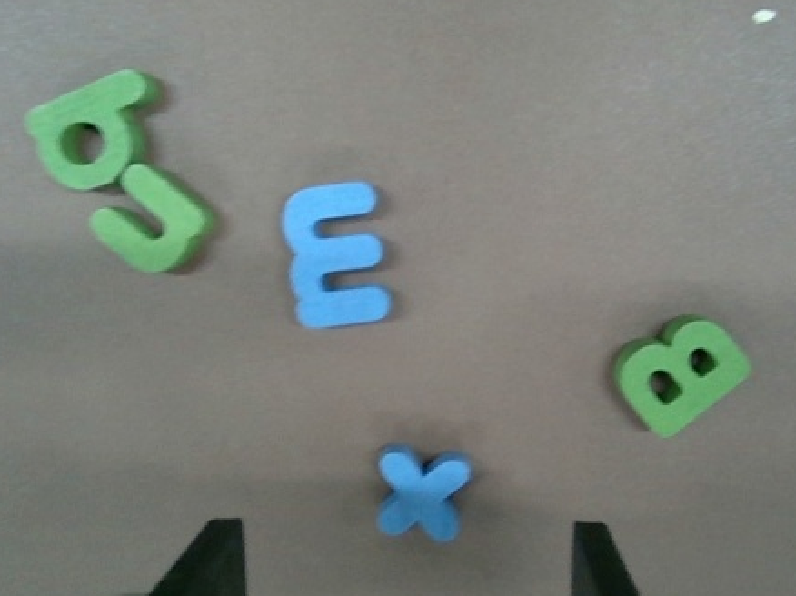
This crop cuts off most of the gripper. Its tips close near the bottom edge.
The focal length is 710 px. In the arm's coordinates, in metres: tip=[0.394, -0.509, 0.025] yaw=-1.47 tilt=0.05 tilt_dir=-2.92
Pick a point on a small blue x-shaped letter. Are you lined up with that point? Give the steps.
Small blue x-shaped letter: pixel (418, 500)
Going straight down, the gripper lands at: (412, 521)
Error right in the image: about 0.002 m
Error up in the image: about 0.006 m
Image right, in the arm's axes = (cos(yaw), sin(yaw)) = (cos(-1.47), sin(-1.47)) = (0.101, -0.995)
Image up, in the arm's axes = (-sin(yaw), cos(yaw)) = (0.995, 0.101)
Move = error right * image right + error up * image up = 0.002 * (0.101, -0.995) + 0.006 * (0.995, 0.101) = (0.006, -0.001) m
New position = tip + move = (0.394, -0.509) + (0.006, -0.001) = (0.400, -0.510) m
Distance to move = sqrt(0.006^2 + (-0.001)^2) = 0.006 m
Lined up (within 0.02 m)? 0.006 < 0.02, so yes
